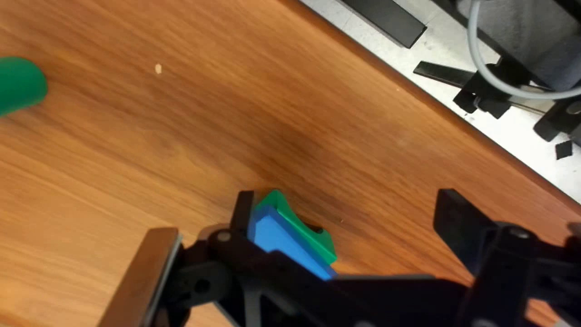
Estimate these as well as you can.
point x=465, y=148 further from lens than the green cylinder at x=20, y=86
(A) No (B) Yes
(B)
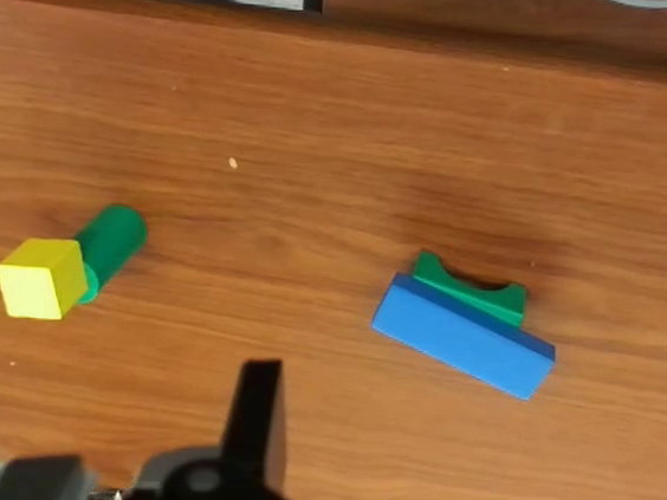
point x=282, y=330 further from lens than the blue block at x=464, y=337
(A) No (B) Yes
(B)
